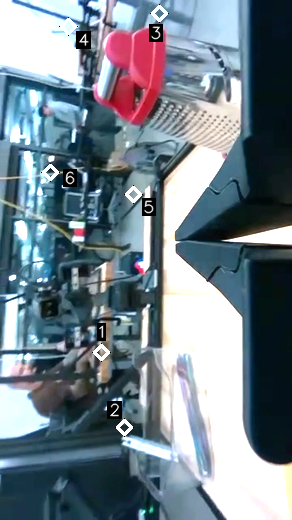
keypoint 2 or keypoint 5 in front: Keypoint 2
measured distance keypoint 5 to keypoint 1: 2.82 m
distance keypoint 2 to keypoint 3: 3.70 m
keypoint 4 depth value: 3.76 m
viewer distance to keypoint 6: 4.62 m
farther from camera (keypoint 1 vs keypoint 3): Keypoint 3
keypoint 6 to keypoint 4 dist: 2.09 m
